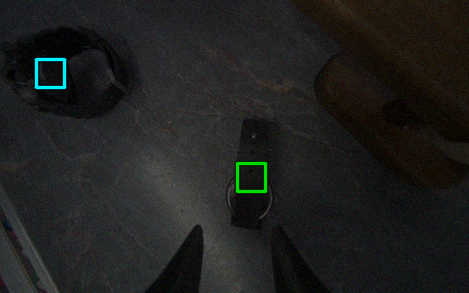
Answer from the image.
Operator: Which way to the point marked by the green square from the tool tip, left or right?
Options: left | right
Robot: right
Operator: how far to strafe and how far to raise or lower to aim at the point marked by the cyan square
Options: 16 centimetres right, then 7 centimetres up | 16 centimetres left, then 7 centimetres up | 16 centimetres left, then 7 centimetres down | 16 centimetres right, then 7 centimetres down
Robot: 16 centimetres left, then 7 centimetres up
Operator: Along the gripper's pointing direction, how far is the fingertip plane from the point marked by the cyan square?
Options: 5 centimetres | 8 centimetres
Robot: 8 centimetres
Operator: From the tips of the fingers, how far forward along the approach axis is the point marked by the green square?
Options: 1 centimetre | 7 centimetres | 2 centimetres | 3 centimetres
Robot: 3 centimetres
